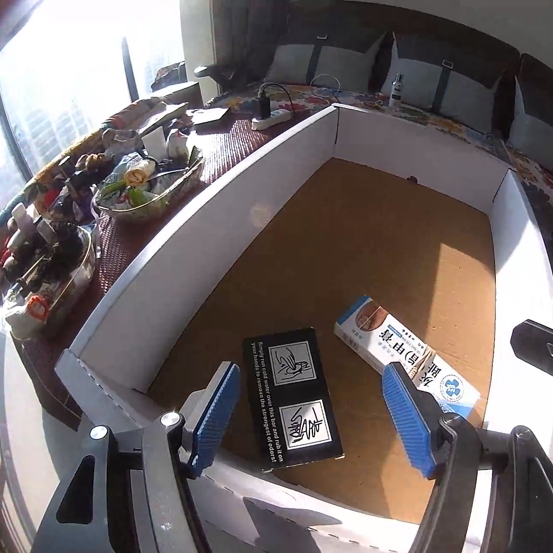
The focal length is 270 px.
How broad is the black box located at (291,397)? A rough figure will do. Side to side, the width of the black box located at (291,397) is about 55 mm.
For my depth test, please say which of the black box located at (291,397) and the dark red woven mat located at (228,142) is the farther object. Seen from the camera, of the black box located at (291,397) and the dark red woven mat located at (228,142) the further one is the dark red woven mat.
